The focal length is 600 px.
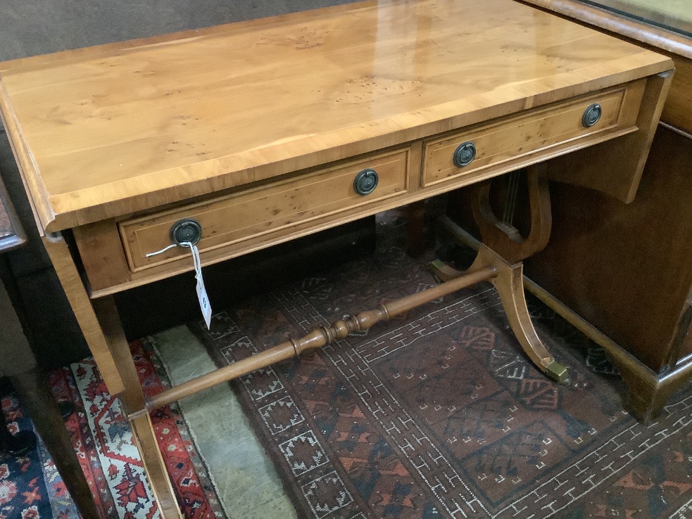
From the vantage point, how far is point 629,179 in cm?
131

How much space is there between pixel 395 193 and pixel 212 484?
865 millimetres

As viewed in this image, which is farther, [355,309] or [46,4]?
[355,309]

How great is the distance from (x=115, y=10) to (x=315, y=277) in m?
1.04

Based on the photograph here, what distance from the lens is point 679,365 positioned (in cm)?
151

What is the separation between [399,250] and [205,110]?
4.25ft

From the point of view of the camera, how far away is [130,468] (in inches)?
58.4

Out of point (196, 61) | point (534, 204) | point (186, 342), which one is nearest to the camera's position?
point (196, 61)

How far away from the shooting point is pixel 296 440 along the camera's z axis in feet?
5.03

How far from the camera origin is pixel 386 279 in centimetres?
206

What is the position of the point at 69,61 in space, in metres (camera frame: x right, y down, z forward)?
(-0.55, -0.39, 1.18)

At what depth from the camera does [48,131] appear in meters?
0.95

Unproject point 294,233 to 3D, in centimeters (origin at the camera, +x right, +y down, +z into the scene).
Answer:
(-9, -4, 100)

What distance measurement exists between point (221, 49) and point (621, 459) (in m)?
1.35

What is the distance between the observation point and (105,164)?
34.2 inches

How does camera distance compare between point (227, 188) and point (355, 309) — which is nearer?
point (227, 188)

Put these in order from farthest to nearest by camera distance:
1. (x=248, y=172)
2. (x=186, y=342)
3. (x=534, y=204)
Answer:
1. (x=186, y=342)
2. (x=534, y=204)
3. (x=248, y=172)

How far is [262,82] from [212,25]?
0.52m

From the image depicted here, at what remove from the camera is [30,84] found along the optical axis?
3.60 feet

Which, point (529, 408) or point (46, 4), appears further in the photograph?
point (529, 408)

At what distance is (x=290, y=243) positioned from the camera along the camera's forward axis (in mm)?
1963

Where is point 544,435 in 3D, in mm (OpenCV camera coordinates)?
(512, 455, 1539)

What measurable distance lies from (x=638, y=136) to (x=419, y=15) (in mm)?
555
